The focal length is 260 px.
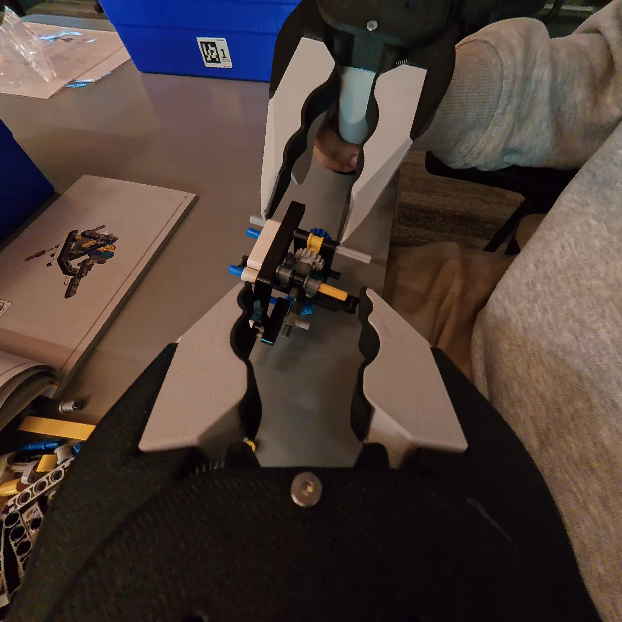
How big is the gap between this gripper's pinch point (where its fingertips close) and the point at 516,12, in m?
1.611

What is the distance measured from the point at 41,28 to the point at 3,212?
55.4 cm

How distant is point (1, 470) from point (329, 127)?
0.293 m

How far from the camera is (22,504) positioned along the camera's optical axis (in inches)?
5.32

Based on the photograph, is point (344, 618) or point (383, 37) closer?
point (344, 618)

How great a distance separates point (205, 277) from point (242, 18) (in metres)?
0.342

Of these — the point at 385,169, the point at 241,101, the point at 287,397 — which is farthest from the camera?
the point at 241,101

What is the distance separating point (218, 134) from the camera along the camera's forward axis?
0.312 m

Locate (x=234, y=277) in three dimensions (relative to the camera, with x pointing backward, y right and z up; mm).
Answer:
(-211, -62, 27)

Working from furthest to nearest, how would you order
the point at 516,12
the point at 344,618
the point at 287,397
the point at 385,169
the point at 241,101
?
the point at 516,12
the point at 241,101
the point at 287,397
the point at 385,169
the point at 344,618

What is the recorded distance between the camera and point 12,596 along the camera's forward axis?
11.7cm

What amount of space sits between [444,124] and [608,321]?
200 mm

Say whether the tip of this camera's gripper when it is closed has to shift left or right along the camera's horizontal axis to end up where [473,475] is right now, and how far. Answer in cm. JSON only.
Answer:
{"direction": "right", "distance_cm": 3.5}

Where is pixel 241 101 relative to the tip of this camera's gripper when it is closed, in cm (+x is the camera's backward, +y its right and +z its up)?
(-19.8, -9.3, 26.7)

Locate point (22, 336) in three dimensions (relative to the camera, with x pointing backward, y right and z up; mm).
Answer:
(-183, -202, -18)

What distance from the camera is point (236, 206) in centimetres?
25.2

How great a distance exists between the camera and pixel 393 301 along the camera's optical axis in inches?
9.99

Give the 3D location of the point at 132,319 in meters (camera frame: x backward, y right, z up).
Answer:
(-0.193, -0.132, -0.006)

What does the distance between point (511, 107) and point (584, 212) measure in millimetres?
120

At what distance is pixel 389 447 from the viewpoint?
68 mm

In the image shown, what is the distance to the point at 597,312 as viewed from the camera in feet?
0.437

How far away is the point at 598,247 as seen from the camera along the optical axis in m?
0.149

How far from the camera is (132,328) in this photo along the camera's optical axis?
0.621ft

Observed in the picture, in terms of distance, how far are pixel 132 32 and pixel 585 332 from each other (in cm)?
57.9

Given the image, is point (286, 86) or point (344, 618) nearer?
point (344, 618)

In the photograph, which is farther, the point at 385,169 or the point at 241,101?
the point at 241,101

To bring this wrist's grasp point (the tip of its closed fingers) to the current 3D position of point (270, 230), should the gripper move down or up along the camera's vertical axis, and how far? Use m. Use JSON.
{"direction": "up", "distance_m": 0.030}
